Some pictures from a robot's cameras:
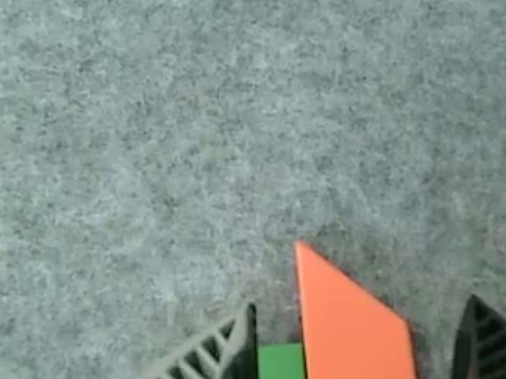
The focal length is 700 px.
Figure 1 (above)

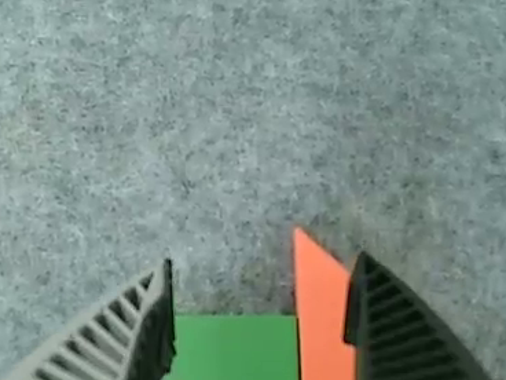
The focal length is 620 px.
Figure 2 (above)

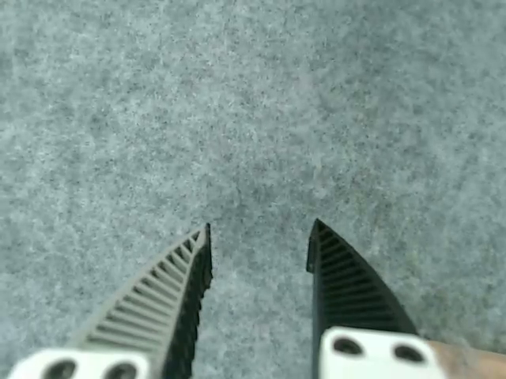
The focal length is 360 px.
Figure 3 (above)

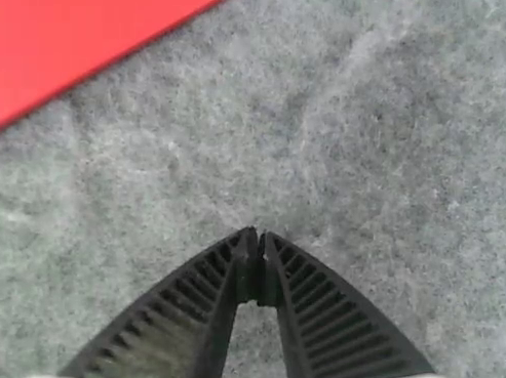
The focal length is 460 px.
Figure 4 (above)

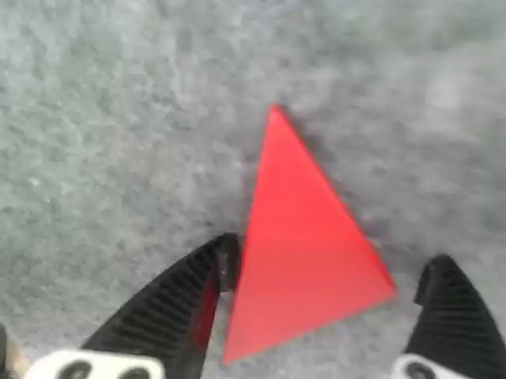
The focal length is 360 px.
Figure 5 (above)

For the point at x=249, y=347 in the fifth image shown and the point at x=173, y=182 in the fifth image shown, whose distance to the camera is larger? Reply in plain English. The point at x=249, y=347 in the fifth image shown is deeper.
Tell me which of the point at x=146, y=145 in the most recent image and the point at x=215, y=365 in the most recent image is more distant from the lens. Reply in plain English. The point at x=215, y=365 in the most recent image, by depth.
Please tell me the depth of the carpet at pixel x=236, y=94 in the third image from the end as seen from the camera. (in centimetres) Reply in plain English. 15.9 centimetres or so.
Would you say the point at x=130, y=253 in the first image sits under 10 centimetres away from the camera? No.
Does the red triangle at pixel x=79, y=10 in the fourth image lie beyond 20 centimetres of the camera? No.
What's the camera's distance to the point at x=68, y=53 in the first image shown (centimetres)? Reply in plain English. About 20.6 centimetres.
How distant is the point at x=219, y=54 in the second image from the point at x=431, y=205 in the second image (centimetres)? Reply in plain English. I'd say 8.4 centimetres.
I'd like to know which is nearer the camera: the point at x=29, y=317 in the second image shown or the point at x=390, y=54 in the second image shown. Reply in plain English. That's the point at x=29, y=317 in the second image shown.
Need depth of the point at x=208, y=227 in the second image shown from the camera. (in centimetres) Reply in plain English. The depth is 18.7 centimetres.
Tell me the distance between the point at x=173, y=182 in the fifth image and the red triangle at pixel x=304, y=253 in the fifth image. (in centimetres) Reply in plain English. My estimate is 4.7 centimetres.
